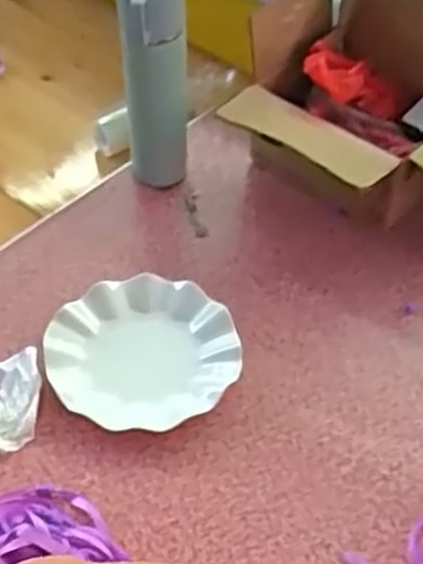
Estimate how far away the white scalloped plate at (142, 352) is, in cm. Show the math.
Edges: (42, 352), (242, 352)
Real size ≈ 19.9 cm
Size in the image = 242 - 42 = 200 px
Focal length ≈ 780 px
Distance = focal length * real size / size in the image = 780 * 19.9 / 200 = 77.6 cm
